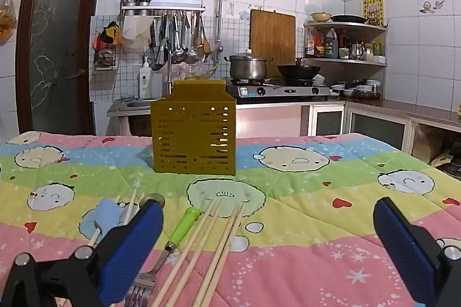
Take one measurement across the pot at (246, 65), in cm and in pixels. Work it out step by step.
Real span ~ 22.8 cm
Edges: (230, 64), (266, 64)
Span in the image = 266 - 230 = 36 px
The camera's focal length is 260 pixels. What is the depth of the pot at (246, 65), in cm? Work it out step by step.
Depth = focal length * real span / span in the image = 260 * 22.8 / 36 = 164.7 cm
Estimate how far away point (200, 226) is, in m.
0.277
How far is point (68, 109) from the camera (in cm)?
137.2
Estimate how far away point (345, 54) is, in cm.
205.9
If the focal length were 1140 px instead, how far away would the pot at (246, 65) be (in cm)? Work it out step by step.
Depth = focal length * real span / span in the image = 1140 * 22.8 / 36 = 722.0 cm
